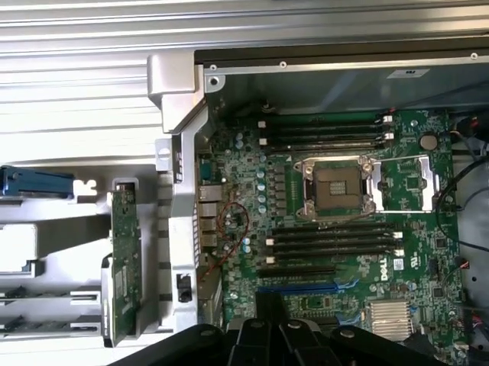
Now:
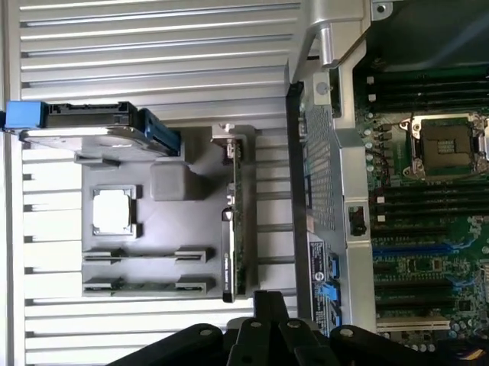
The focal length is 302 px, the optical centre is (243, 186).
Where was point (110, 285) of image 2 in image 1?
[4, 326]
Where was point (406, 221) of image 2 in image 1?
[298, 261]
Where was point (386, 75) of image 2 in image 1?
[281, 118]
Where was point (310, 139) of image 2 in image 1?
hidden
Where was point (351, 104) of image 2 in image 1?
[191, 168]
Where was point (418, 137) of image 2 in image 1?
[311, 179]
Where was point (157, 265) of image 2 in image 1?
[57, 303]
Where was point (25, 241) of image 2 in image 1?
out of view
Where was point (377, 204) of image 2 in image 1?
[268, 245]
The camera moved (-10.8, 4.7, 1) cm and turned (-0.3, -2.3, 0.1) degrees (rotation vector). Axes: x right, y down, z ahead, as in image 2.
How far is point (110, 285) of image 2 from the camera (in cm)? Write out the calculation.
In image 1: (4, 326)
Lens distortion: small
Without the rotation = (4, 326) rotated by (0.3, 2.3, -0.1) degrees = (24, 320)
Shift in x = 24 - 110 = -86 px
Pixels from centre = 24 - 243 = -219 px
Depth = (focal length * move right - pixels from centre * move ahead) / shift = (302 * (-10.8) - (-219) * 1) / (-86) = (-3261.6 - (-219)) / (-86) = -3042.6 / (-86) = 35.4 cm
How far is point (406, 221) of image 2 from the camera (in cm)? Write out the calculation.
In image 1: (298, 261)
Lens distortion: small
Without the rotation = (298, 261) rotated by (0.3, 2.3, -0.1) degrees = (311, 260)
Shift in x = 311 - 406 = -95 px
Pixels from centre = 311 - 243 = 68 px
Depth = (focal length * move right - pixels from centre * move ahead) / shift = (302 * (-10.8) - 68 * 1) / (-95) = (-3261.6 - 68) / (-95) = -3329.6 / (-95) = 35.0 cm
